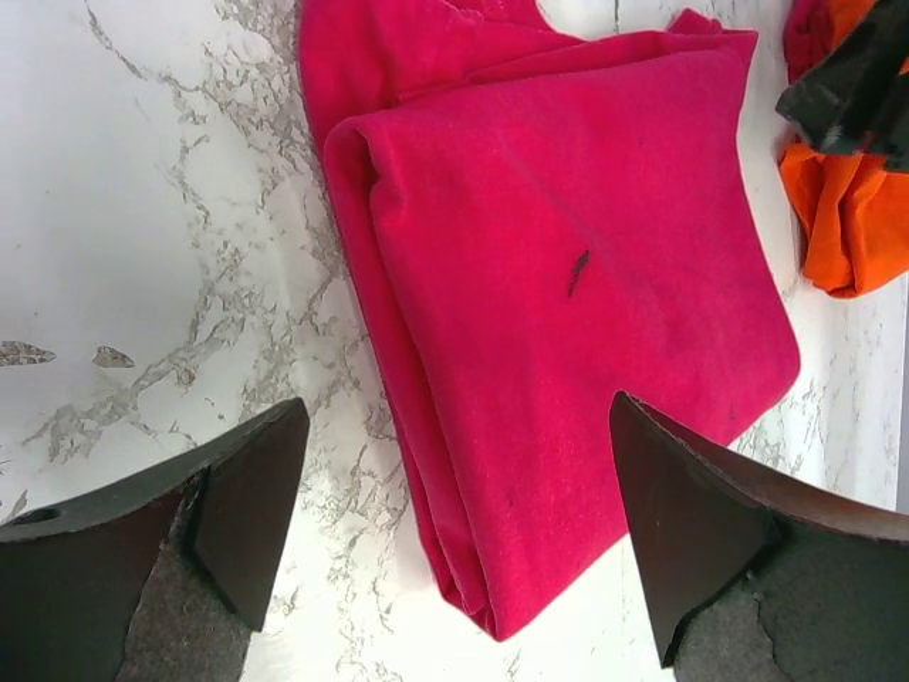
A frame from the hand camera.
Determine which is closer to the fingertips between the cloth @ (x=850, y=205) and the fabric @ (x=537, y=192). Format: JSON
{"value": "fabric"}
